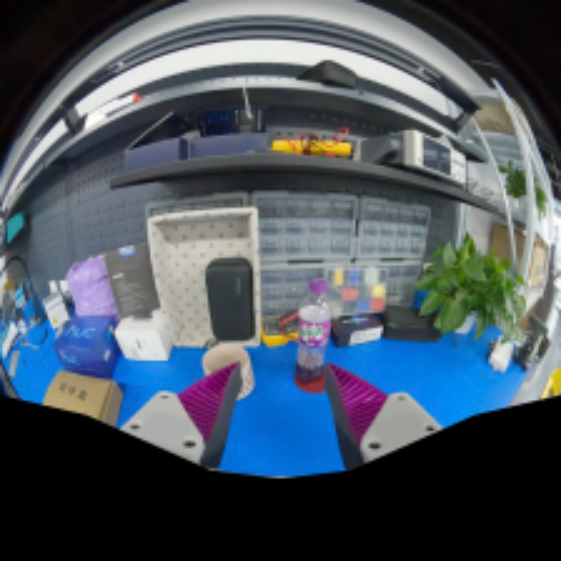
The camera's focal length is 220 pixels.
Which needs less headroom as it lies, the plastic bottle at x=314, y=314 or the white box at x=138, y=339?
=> the white box
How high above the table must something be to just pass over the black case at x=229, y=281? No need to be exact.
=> approx. 228 mm
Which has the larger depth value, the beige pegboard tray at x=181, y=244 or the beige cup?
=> the beige pegboard tray
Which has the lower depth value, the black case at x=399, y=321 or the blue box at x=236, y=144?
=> the blue box
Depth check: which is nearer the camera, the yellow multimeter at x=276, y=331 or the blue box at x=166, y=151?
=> the blue box
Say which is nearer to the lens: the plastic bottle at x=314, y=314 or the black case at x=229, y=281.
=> the plastic bottle
